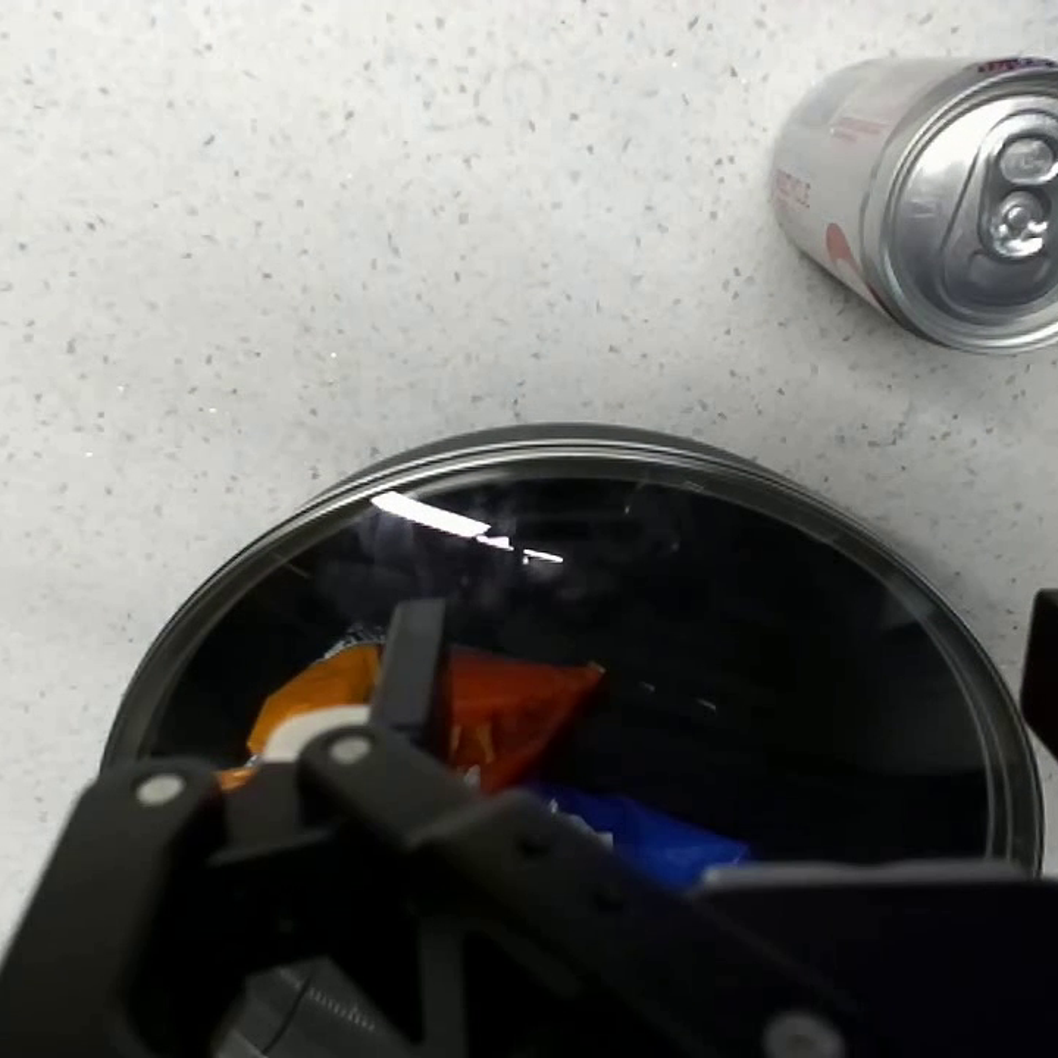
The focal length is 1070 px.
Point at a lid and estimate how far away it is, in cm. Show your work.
Position in the image: (1027, 193)
Edges: (981, 83), (1055, 340)
Size in the image = √((1055 - 981)² + (340 - 83)²) = 267 px
Real size ≈ 5.3 cm
Distance from the camera = focal length · real size / size in the image = 1070 · 5.3 / 267 = 21.2 cm
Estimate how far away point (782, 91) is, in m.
0.29
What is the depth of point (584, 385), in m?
0.33
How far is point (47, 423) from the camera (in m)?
0.33
